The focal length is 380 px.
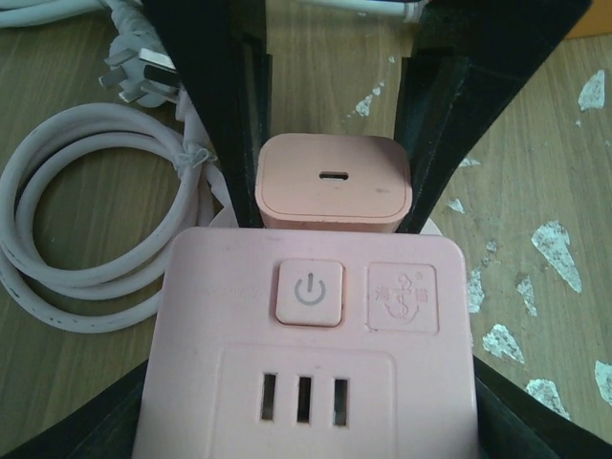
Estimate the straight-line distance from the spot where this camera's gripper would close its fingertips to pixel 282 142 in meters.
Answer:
0.061

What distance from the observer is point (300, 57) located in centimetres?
21.0

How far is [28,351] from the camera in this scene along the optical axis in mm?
163

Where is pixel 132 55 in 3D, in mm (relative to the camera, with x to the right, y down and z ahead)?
(-84, -87, 181)

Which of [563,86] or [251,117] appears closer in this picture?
[251,117]

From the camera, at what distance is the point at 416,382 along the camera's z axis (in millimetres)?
63

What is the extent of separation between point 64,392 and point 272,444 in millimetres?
141

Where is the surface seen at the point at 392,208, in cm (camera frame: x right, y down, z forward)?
(2.3, -0.6, 9.8)

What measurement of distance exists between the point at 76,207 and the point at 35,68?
3.65 inches

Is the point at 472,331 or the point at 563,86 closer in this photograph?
the point at 472,331

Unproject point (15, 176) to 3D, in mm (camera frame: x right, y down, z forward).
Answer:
(-138, -27, 177)

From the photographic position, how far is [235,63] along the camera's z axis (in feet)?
0.258

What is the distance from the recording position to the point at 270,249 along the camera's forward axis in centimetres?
7.1

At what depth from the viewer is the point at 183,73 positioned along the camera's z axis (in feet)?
0.263

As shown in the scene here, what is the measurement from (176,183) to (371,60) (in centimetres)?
12.6

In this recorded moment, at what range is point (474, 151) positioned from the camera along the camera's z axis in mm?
191

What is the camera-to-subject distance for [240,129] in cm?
9.0

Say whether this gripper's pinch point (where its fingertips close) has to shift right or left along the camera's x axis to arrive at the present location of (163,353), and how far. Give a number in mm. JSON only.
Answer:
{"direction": "left", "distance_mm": 26}

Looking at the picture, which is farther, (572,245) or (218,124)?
(572,245)

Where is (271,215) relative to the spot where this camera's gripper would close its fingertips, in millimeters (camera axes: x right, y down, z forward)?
(-9, -39, 3)

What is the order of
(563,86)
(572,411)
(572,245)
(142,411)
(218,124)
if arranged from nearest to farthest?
1. (142,411)
2. (218,124)
3. (572,411)
4. (572,245)
5. (563,86)

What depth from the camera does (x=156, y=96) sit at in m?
0.189

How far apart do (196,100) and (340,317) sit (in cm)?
5.8

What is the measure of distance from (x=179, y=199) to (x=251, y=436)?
0.419ft

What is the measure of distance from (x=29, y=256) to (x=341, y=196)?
0.506 feet

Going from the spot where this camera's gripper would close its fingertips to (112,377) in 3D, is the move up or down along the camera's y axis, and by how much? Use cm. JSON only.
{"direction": "down", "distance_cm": 2.8}

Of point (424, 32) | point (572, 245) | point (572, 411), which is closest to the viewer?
point (424, 32)
